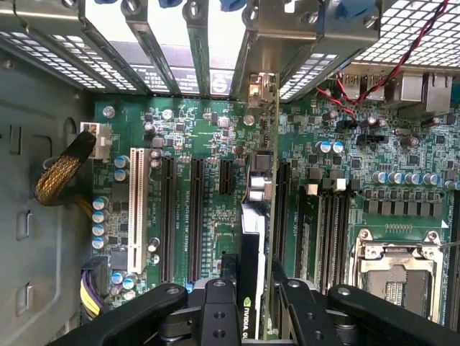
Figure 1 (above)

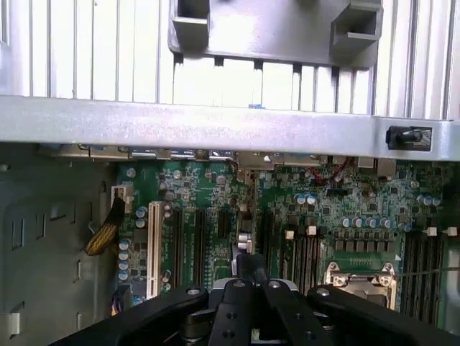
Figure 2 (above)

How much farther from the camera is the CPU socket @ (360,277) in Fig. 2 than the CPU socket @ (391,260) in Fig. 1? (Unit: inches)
2.3 inches
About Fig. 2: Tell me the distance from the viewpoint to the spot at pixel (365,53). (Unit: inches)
about 11.0 inches
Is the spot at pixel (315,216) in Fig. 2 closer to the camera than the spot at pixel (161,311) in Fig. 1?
no
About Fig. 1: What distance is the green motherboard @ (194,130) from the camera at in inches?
about 8.0 inches
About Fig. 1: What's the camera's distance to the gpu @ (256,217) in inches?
about 5.9 inches
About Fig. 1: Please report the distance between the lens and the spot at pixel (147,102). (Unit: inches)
about 7.9 inches
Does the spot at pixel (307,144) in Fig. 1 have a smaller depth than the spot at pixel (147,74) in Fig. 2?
yes
